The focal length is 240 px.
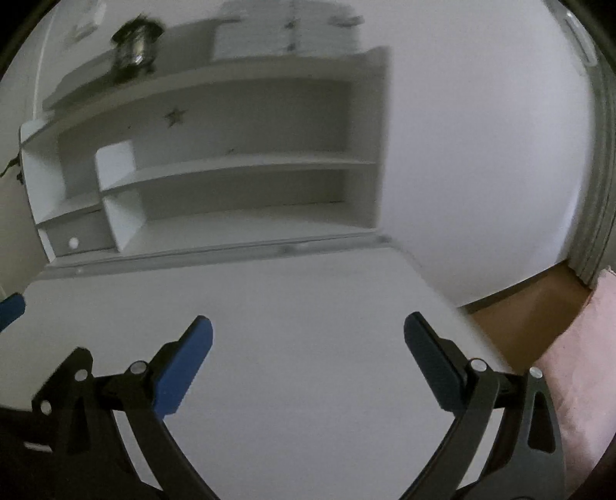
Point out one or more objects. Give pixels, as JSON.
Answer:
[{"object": "small drawer", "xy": [77, 240]}]

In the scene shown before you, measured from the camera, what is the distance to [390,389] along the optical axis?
145 millimetres

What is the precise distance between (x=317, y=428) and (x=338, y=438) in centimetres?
1.6

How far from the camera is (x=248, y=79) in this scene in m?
0.38

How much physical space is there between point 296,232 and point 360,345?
0.811ft

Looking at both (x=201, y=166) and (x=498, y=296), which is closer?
(x=201, y=166)

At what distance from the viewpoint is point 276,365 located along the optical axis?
0.17m

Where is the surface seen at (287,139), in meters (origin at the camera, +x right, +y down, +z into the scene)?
(-0.044, -0.249, 0.472)

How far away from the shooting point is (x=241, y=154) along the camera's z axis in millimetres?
462

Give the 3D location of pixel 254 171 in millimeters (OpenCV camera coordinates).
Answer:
(-83, -129, 348)

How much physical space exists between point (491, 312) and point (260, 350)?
128.9 cm

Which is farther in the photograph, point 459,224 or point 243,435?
point 459,224

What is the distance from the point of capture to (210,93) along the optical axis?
1.251 feet

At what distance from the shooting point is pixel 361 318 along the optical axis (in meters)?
0.22

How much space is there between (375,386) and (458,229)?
75.9 cm

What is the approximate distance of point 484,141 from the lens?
0.56 m

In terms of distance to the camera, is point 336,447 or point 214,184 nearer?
point 336,447

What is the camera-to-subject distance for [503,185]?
65.9cm
